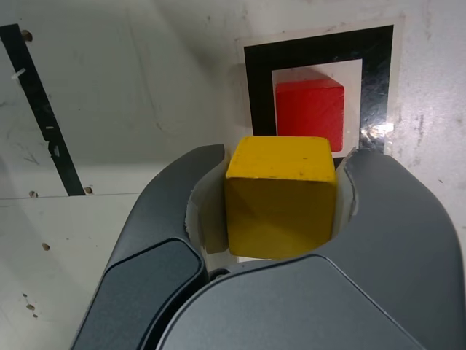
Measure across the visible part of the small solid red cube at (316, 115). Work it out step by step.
True span ≈ 3.9 cm
Endpoints: (276, 115), (343, 115)
Span in pixels = 343 - 276 = 67 px
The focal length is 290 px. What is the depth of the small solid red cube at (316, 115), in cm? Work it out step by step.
Distance = focal length × true span / span in pixels = 290 × 3.9 / 67 = 16.9 cm
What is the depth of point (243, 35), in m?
0.196
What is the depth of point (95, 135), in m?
0.247
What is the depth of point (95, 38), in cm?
21.3
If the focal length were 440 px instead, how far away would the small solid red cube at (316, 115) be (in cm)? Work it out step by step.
Distance = focal length × true span / span in pixels = 440 × 3.9 / 67 = 25.6 cm
